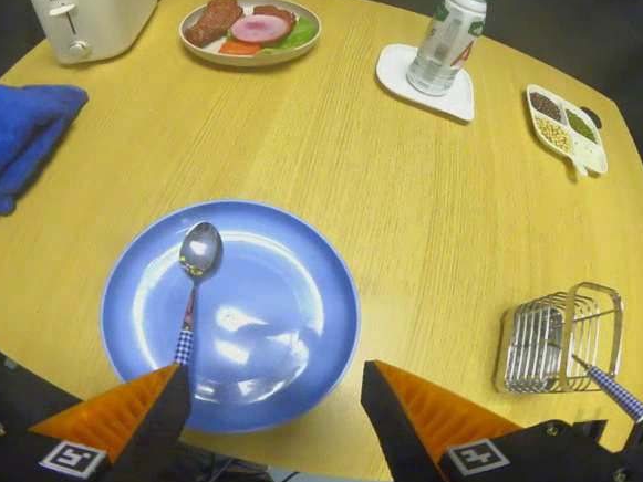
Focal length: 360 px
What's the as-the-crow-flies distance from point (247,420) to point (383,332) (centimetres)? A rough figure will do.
14 centimetres or so.

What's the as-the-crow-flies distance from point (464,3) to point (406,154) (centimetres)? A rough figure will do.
22 centimetres or so.

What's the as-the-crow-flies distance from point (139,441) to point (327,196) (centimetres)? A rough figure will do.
30 centimetres or so.

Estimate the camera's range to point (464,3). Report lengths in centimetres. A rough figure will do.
Point (464,3) sits about 29 centimetres away.

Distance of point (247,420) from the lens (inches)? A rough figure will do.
It's about 9 inches away.

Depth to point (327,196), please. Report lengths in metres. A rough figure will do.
Roughly 0.35 metres from the viewpoint.

